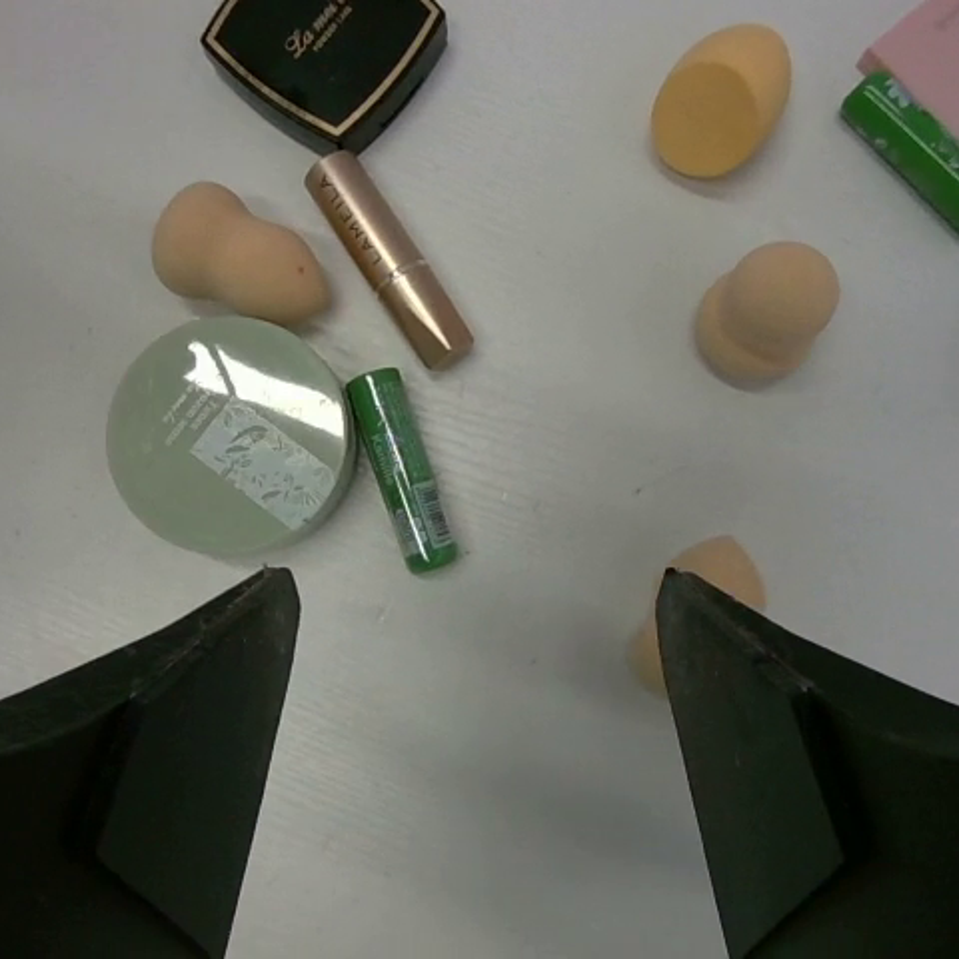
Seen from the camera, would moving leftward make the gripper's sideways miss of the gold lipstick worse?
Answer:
no
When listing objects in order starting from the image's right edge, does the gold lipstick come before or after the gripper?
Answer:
after
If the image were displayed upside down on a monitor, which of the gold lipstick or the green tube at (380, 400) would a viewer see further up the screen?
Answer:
the green tube
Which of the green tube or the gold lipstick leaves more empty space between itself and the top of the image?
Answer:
the green tube
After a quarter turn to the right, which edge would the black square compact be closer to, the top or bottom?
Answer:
top
